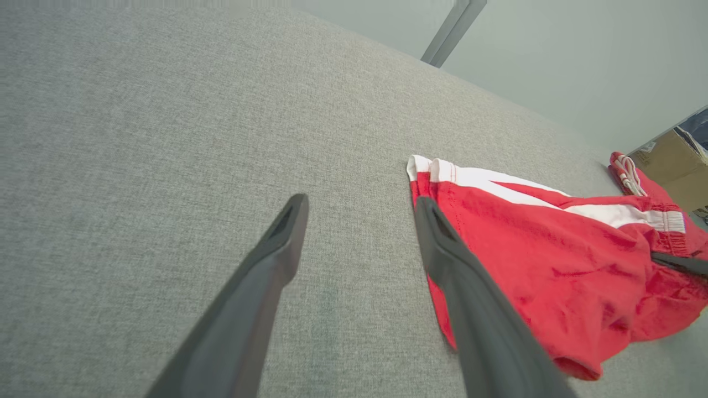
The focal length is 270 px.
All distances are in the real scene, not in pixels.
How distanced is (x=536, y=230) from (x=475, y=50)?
622mm

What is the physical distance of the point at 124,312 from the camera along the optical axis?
0.363 ft

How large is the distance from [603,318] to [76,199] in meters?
0.368

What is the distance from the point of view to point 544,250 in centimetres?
23.1

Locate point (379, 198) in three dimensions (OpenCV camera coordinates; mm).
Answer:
(20, 6, 195)

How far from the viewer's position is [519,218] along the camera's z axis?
23.7cm

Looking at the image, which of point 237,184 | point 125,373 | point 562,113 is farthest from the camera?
point 562,113

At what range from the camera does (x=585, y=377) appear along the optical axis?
0.187 m

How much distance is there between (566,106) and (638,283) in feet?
2.580

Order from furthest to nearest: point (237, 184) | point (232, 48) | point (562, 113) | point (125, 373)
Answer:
point (562, 113), point (232, 48), point (237, 184), point (125, 373)

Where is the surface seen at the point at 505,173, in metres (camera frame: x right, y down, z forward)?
(0.160, -0.017, 0.280)

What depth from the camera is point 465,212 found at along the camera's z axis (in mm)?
228

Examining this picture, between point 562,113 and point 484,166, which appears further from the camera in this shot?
point 562,113

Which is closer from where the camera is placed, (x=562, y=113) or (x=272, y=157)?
(x=272, y=157)

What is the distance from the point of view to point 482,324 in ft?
0.208

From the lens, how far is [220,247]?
5.40 inches

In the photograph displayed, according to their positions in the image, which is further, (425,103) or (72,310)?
(425,103)

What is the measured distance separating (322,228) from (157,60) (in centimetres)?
16.3

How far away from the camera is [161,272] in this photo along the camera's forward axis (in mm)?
123

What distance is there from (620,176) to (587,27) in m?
0.490

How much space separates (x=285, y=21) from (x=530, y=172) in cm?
31.3

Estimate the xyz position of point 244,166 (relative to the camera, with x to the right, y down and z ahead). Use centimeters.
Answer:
(-6.5, -1.5, 16.6)

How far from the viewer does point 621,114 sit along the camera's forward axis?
2.779 ft
